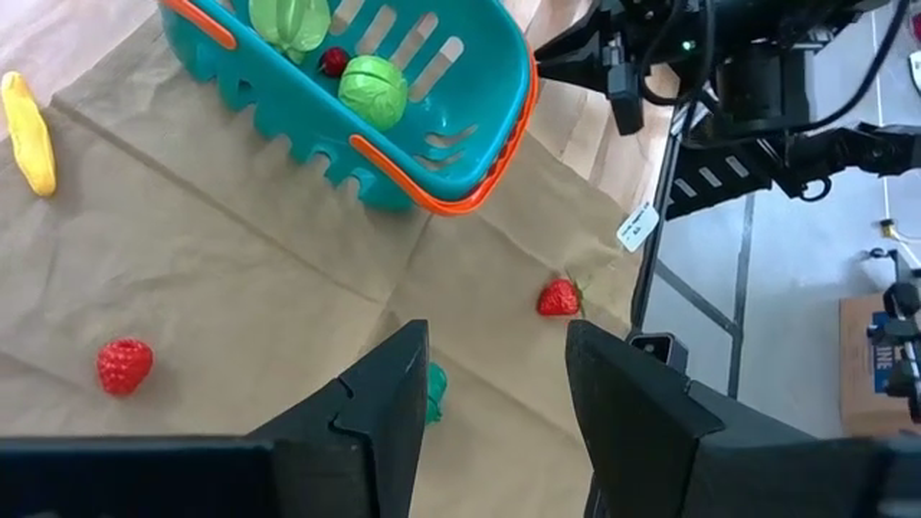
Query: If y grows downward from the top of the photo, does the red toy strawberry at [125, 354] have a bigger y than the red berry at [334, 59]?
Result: yes
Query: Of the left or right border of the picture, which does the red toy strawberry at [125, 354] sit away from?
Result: right
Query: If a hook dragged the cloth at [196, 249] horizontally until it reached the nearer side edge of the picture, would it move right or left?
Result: left
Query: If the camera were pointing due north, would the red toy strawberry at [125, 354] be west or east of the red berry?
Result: west
